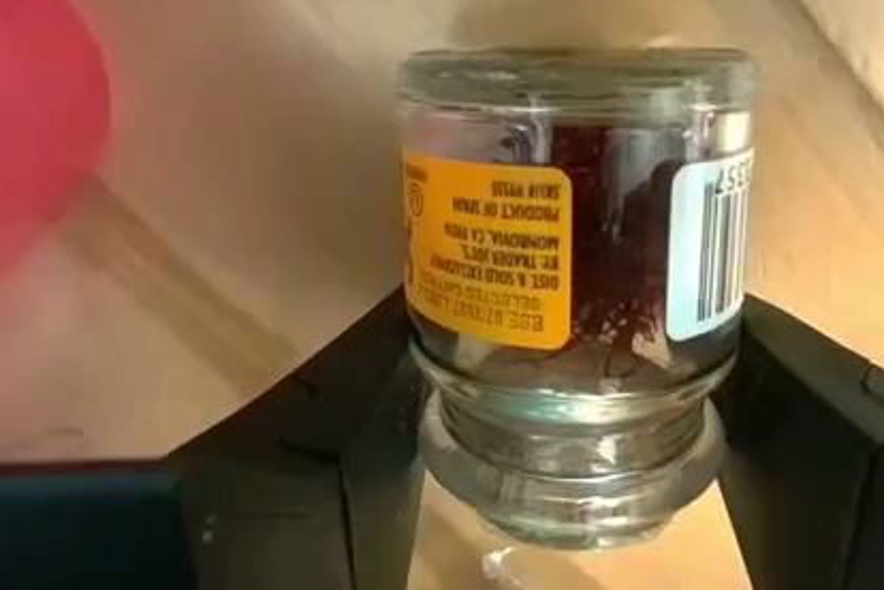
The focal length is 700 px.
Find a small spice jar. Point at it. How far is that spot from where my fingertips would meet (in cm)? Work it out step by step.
Where the fingertips would meet: pixel (574, 319), depth ≈ 10.9 cm
Small spice jar: pixel (579, 148), depth ≈ 6.9 cm
Forward = object depth − fingertip depth = 6.9 − 10.9 = -4.0 cm
Right of the fingertips ≈ -0.3 cm
Down from the fingertips ≈ -2.4 cm
Straight-line distance = √(forward² + right² + down²) = √((-4.0)² + (-0.3)² + (-2.4)²) = 4.7 cm
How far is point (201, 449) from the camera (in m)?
0.059
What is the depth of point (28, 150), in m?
0.108
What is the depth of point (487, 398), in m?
0.075
